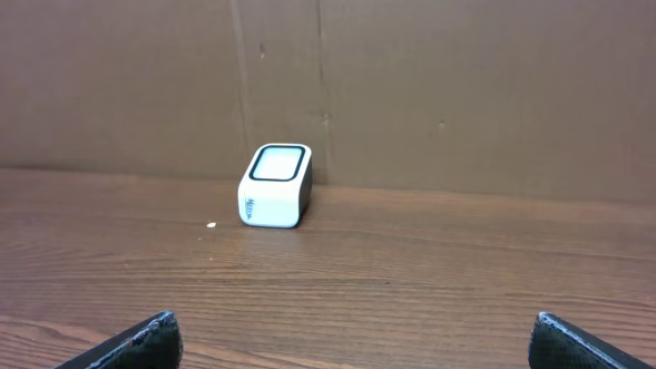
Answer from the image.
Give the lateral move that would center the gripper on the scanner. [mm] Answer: I'd say 113 millimetres left.
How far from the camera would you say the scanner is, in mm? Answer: That's 507 millimetres.
